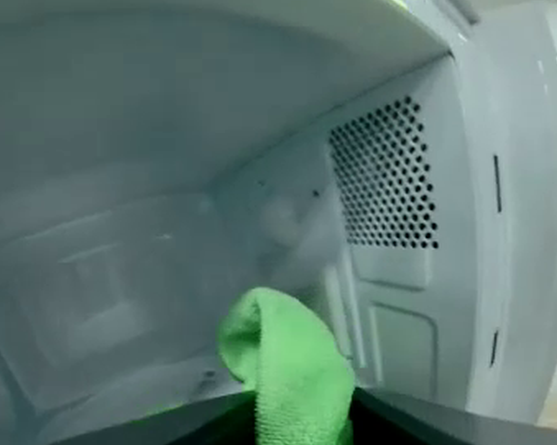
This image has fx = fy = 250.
**What's the depth to point (383,347)? Tell me briefly.**
Looks like 11.4 cm.

**Is the camera closer to point (326,389) than to point (331,173)?**
yes

**What's the depth of point (214,230) in this frame? Tell me briefly.**
28.3 cm.

**Is it the case that point (372,404) is closer to the camera than point (326,237)?**
yes

